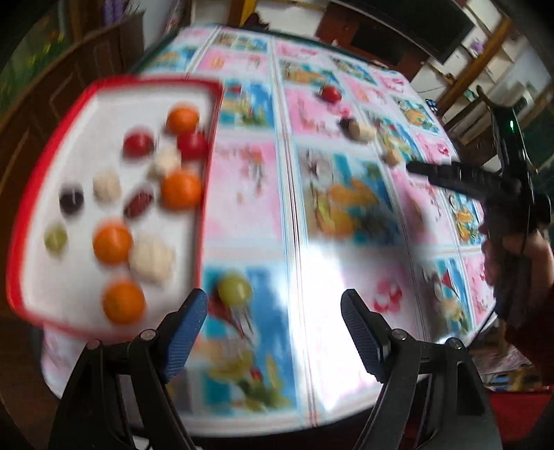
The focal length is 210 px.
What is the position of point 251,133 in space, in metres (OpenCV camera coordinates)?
(-0.028, -0.118, 0.231)

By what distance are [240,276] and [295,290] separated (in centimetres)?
5.2

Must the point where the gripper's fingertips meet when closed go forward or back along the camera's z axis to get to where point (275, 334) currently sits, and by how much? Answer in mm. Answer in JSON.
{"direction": "forward", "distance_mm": 29}

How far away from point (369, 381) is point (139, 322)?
0.698 feet

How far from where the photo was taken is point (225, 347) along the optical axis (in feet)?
0.480

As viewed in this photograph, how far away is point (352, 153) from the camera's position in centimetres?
26.2

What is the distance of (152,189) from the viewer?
171 mm

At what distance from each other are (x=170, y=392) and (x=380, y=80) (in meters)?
0.750

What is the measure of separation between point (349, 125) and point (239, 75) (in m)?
0.198

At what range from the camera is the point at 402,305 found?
196 mm

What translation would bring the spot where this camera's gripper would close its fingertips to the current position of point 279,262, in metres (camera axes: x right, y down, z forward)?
(0.005, -0.010, 0.053)

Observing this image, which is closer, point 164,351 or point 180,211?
point 164,351

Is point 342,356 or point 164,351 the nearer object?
point 164,351

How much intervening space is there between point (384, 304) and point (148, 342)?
8.25 inches

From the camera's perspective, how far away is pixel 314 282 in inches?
7.24

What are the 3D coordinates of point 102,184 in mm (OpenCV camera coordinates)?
(-148, -43, 136)

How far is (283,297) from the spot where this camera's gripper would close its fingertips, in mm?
47

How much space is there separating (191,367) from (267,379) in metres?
0.060

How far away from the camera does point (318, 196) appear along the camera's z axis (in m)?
0.219

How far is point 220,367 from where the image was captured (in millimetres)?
138

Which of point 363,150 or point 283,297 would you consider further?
point 363,150

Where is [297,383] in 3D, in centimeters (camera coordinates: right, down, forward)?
(1.9, 12.4, 14.5)

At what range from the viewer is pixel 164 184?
0.498 feet

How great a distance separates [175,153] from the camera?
17.3 centimetres

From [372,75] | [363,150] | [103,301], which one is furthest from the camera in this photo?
[372,75]

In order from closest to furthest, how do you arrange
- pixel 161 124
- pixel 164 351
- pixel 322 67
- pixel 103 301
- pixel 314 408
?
pixel 164 351
pixel 103 301
pixel 314 408
pixel 161 124
pixel 322 67

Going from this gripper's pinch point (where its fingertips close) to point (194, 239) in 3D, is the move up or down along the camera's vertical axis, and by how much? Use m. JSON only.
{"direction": "up", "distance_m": 0.030}
